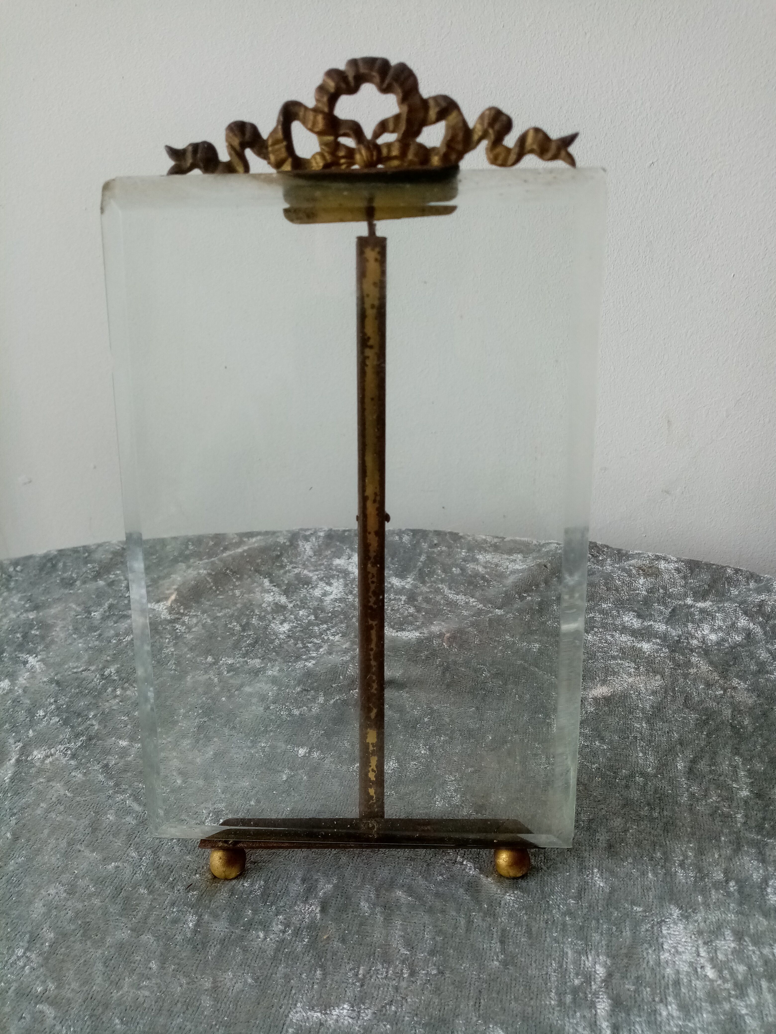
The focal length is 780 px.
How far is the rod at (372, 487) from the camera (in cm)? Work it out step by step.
Edges: (371, 230), (375, 818)
True size ≈ 15.4 cm
Size in the image = √((375 − 371)² + (818 − 230)²) = 588 px
Depth = focal length × true size ÷ size in the image = 780 × 15.4 ÷ 588 = 20.4 cm
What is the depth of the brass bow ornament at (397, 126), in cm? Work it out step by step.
Edges: (164, 146), (567, 146)
True size ≈ 9.1 cm
Size in the image = 567 − 164 = 403 px
Depth = focal length × true size ÷ size in the image = 780 × 9.1 ÷ 403 = 17.6 cm
